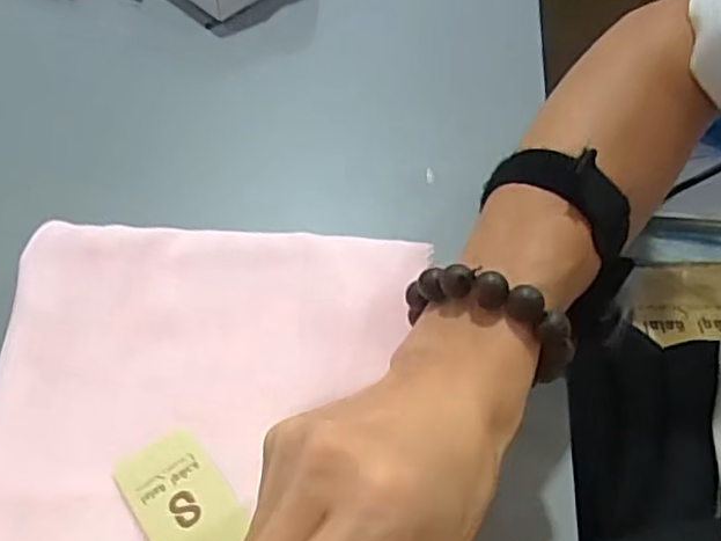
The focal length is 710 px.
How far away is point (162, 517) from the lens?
313 mm

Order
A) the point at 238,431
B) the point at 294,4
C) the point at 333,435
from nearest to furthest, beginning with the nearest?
the point at 333,435
the point at 238,431
the point at 294,4

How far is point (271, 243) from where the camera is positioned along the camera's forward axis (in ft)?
1.280

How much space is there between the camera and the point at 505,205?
318mm

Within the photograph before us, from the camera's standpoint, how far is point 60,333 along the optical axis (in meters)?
0.350

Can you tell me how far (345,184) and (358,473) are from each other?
0.468 meters

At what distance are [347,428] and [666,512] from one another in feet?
0.825

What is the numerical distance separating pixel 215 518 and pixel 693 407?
0.283 meters

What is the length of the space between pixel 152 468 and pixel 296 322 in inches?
3.93

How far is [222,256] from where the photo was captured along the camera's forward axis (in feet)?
1.257

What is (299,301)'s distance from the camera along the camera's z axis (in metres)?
0.369

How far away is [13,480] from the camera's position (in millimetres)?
308

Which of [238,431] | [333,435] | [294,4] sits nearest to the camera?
[333,435]

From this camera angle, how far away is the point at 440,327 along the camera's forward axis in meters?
0.296

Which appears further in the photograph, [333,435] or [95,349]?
[95,349]

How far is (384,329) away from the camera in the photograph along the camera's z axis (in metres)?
0.360

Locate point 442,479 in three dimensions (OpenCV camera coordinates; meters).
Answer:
(0.027, 0.069, 0.231)

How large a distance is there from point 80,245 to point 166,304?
2.26 inches

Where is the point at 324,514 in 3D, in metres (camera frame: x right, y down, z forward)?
(-0.012, 0.077, 0.219)

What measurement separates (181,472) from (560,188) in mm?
215

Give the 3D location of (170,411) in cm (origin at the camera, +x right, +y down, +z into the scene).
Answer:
(-9.3, 6.9, 34.1)

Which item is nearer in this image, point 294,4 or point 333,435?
point 333,435

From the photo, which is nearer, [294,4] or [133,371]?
[133,371]
